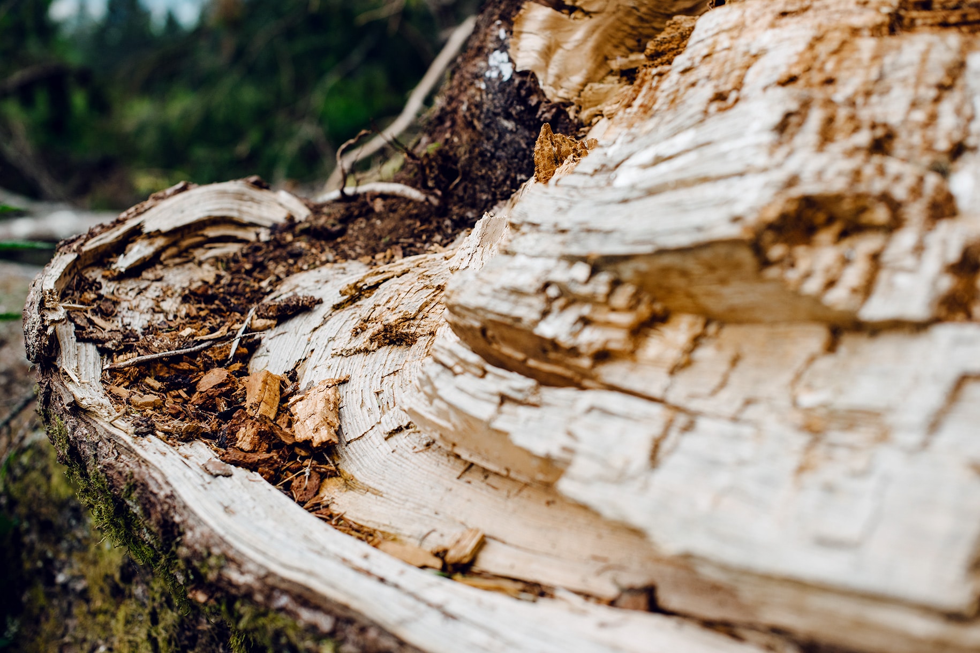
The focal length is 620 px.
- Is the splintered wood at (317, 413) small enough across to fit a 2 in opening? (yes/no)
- yes
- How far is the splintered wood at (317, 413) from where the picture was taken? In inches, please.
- 12.7 in
